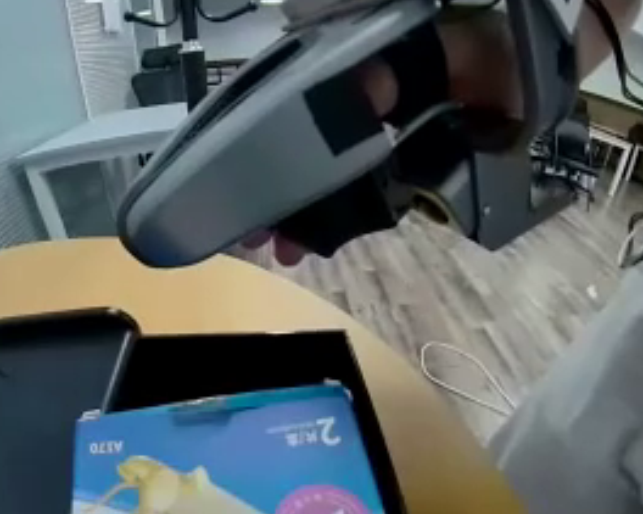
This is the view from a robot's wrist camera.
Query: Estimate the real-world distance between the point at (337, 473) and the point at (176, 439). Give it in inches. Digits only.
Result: 1.7
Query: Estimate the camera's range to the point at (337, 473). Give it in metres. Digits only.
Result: 0.082
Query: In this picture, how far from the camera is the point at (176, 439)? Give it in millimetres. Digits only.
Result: 80
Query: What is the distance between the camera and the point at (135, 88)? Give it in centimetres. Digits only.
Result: 242.6
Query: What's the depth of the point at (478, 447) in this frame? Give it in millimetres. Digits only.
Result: 207
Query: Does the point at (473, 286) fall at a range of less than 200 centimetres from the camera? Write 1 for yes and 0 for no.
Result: 1
